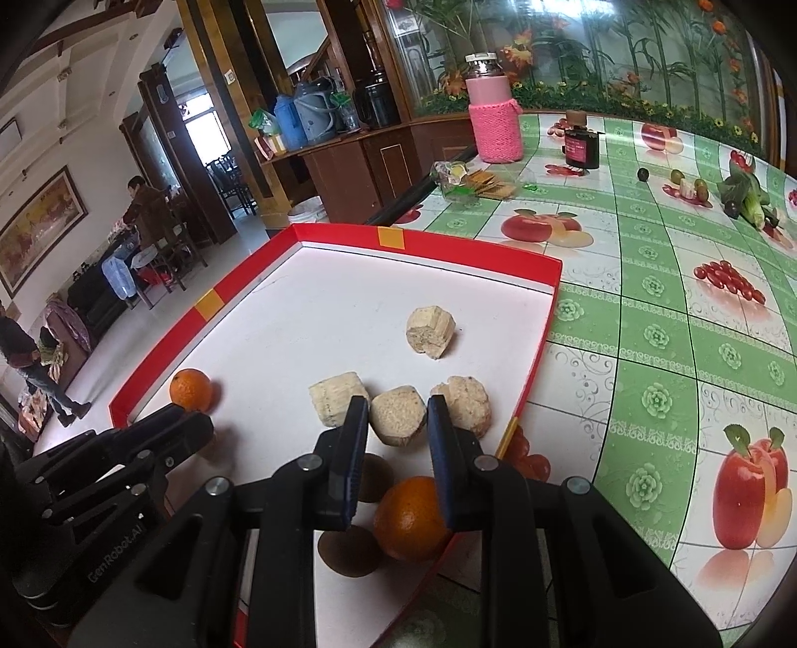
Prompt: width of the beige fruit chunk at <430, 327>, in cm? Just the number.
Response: 2.5

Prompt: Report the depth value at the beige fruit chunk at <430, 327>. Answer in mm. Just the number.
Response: 159

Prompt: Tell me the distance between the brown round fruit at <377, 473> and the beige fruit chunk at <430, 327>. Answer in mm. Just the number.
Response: 78

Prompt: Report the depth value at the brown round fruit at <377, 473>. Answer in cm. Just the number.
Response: 11.8

